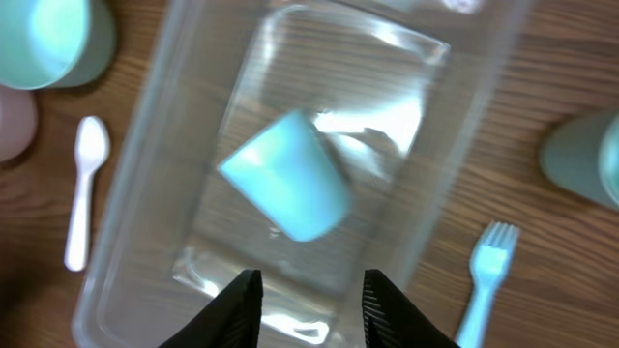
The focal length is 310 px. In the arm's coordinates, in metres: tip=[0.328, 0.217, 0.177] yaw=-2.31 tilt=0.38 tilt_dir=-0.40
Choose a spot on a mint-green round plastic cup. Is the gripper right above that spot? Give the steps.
Mint-green round plastic cup: at (56, 32)
Going straight down, the gripper lands at: (335, 198)
Error right in the picture ≈ -0.277 m
Error up in the picture ≈ 0.157 m
Picture right, in the arm's axes = (cos(yaw), sin(yaw)) = (cos(-2.31), sin(-2.31)) = (-0.674, -0.739)
Picture up, in the arm's axes = (-sin(yaw), cos(yaw)) = (0.739, -0.674)
Move = error right · picture right + error up · picture up = -0.277 · (-0.674, -0.739) + 0.157 · (0.739, -0.674) = (0.303, 0.099) m
Target = tip + move = (0.328, 0.217) + (0.303, 0.099) = (0.631, 0.316) m
Length of the move = √(0.303² + 0.099²) = 0.319 m
Lined up (within 0.02 m)? 0.319 ≥ 0.02, so no
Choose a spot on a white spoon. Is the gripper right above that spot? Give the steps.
White spoon: at (93, 138)
Going straight down, the gripper lands at: (335, 198)
Error right in the picture ≈ -0.234 m
Error up in the picture ≈ 0.052 m
Picture right, in the arm's axes = (cos(yaw), sin(yaw)) = (cos(-2.31), sin(-2.31)) = (-0.674, -0.739)
Picture up, in the arm's axes = (-sin(yaw), cos(yaw)) = (0.739, -0.674)
Move = error right · picture right + error up · picture up = -0.234 · (-0.674, -0.739) + 0.052 · (0.739, -0.674) = (0.196, 0.138) m
Target = tip + move = (0.328, 0.217) + (0.196, 0.138) = (0.524, 0.355) m
Length of the move = √(0.196² + 0.138²) = 0.240 m
Lined up (within 0.02 m)? 0.240 ≥ 0.02, so no
